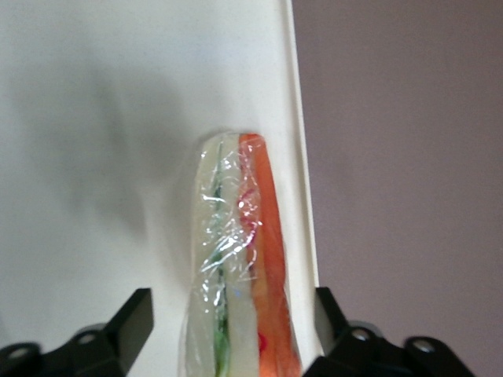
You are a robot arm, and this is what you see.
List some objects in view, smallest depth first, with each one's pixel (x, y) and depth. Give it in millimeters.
- plastic wrapped sandwich: [238, 323], 151 mm
- white tray: [107, 107], 197 mm

